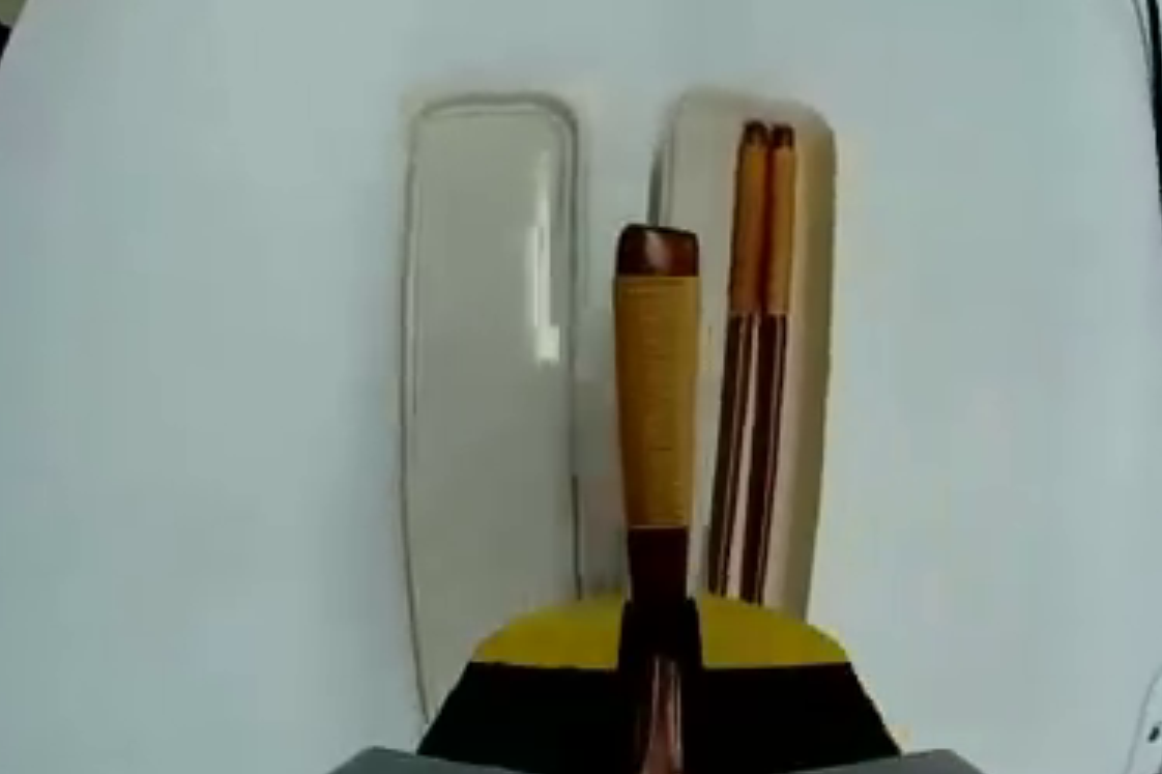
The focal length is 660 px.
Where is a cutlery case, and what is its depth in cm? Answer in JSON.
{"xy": [486, 359], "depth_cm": 18.9}
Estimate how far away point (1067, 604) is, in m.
0.210
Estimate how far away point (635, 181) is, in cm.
20.4
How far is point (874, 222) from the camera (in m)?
0.217
